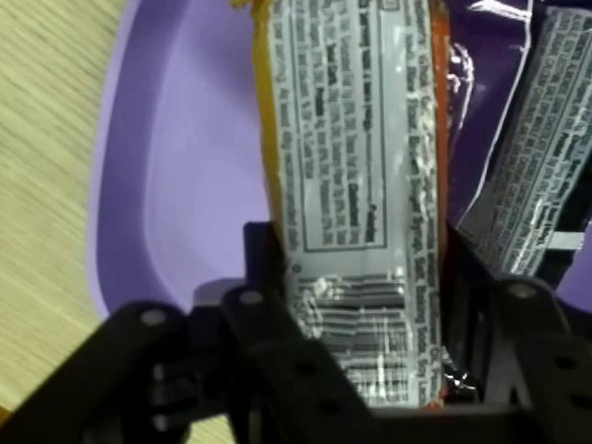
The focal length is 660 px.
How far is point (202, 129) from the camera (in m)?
0.222
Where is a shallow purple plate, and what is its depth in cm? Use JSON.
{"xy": [124, 146], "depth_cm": 20.5}
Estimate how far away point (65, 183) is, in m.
0.230
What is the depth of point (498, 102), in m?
0.185
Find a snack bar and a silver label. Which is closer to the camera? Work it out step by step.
Snack bar: at (353, 137), depth ≈ 14.3 cm
Silver label: at (573, 119), depth ≈ 19.0 cm
Depths: 14.3 < 19.0
Answer: snack bar
